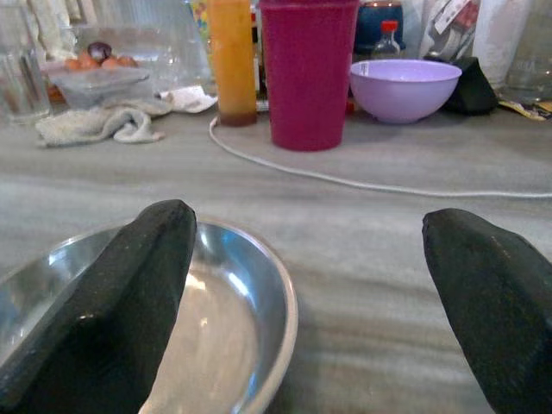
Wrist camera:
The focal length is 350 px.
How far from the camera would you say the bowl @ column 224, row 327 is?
170mm
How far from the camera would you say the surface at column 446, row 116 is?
460mm
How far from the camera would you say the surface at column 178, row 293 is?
85mm
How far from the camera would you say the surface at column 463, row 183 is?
308mm
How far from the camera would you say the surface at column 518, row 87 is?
494mm
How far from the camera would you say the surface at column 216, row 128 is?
459mm
